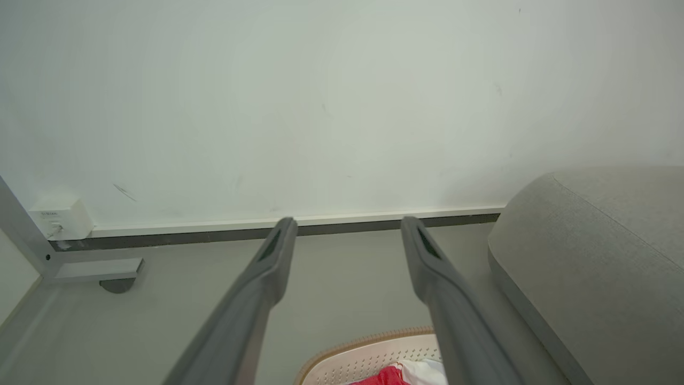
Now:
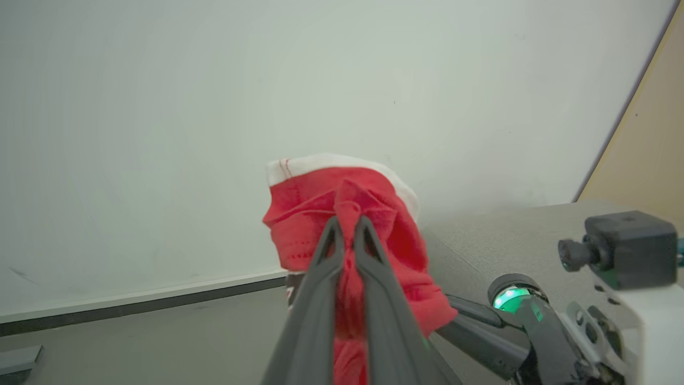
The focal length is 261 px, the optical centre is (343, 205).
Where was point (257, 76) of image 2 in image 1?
out of view
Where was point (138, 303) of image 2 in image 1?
[224, 232]
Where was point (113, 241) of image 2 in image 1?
[201, 166]
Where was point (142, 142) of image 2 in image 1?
[227, 56]
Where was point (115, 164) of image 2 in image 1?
[202, 82]
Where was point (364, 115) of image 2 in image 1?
[479, 27]
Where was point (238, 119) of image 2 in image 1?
[327, 29]
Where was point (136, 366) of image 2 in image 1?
[221, 288]
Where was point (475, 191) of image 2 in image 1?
[604, 142]
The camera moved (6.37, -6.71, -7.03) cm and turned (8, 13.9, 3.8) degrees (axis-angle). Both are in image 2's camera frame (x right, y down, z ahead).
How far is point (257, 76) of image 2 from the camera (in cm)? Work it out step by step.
Same point in image 1: out of view, so can't triangulate
Estimated depth ≈ 54.8 cm
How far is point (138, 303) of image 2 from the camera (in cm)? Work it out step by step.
Same point in image 1: (224, 232)
Lens distortion: too large to triangulate
Estimated depth ≈ 65.0 cm
